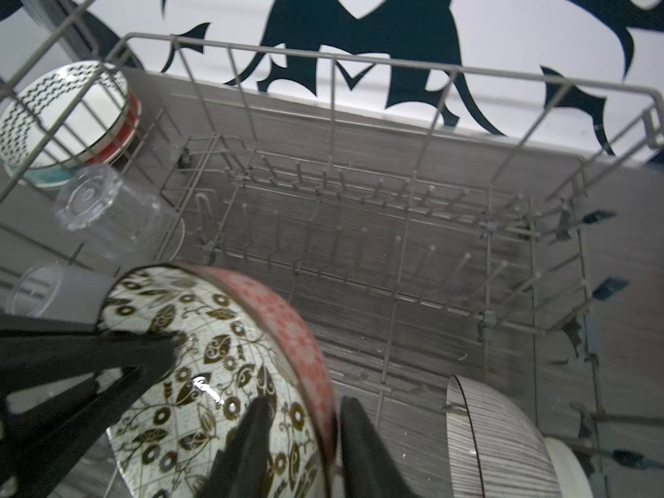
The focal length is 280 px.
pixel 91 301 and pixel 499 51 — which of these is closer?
pixel 91 301

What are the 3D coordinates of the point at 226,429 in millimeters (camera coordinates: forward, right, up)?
(143, -56, -89)

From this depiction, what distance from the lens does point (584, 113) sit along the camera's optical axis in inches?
16.05

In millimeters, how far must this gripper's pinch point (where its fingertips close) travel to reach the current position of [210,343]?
80

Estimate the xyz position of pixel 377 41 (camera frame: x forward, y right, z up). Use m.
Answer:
(0.405, 0.063, 0.275)

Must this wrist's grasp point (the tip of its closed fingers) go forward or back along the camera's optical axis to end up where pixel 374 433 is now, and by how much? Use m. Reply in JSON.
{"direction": "back", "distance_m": 0.017}

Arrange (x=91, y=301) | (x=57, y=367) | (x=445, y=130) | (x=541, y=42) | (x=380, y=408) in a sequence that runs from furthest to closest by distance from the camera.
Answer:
1. (x=445, y=130)
2. (x=541, y=42)
3. (x=380, y=408)
4. (x=91, y=301)
5. (x=57, y=367)

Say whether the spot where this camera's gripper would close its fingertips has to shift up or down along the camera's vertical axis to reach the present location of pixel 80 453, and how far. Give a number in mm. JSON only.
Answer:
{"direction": "down", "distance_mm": 26}

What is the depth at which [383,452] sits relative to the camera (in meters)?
0.07

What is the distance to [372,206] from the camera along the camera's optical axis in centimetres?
38.4

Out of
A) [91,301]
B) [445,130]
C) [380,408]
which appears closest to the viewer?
[91,301]

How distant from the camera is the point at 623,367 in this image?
29.4 centimetres

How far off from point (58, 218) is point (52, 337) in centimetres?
19.4

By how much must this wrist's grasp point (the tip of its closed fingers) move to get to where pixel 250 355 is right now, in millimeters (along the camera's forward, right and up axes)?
(54, -38, -3)

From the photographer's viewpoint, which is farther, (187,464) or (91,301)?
(91,301)

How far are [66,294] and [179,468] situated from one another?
179 mm

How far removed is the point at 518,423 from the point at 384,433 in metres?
0.14

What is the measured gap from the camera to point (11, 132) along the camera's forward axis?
0.39 metres

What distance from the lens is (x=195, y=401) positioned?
0.15 metres

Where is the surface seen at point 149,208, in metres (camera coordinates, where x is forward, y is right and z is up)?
(0.262, -0.181, 0.037)

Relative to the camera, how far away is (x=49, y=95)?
41.9 cm

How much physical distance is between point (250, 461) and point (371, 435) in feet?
0.10

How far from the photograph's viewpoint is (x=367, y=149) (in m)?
0.43

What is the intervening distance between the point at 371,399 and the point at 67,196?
341 millimetres

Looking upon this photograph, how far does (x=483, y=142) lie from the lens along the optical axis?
419 mm

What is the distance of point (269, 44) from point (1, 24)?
1.548 ft

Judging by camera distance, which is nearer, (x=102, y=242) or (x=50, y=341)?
(x=50, y=341)
